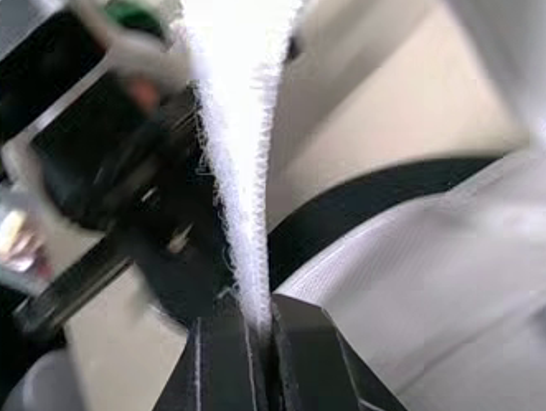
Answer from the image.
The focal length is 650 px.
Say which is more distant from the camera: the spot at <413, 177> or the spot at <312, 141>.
For the spot at <413, 177> versus the spot at <312, 141>, the deeper object is the spot at <312, 141>.

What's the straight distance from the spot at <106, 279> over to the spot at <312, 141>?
In the real scene, the spot at <106, 279> and the spot at <312, 141> are separated by 89 mm, point to point.

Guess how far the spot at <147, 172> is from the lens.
The camera is separated from the spot at <147, 172> by 172 mm.

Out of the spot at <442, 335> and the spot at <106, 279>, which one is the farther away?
As for the spot at <442, 335> and the spot at <106, 279>, the farther away is the spot at <106, 279>.

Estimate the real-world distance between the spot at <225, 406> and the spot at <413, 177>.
The actual distance between the spot at <225, 406> and the spot at <413, 177> is close to 132 mm.

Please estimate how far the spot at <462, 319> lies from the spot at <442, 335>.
The spot at <462, 319> and the spot at <442, 335> are 5 mm apart.

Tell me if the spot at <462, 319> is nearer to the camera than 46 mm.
no

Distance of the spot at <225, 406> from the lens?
The camera is separated from the spot at <225, 406> by 66 mm.

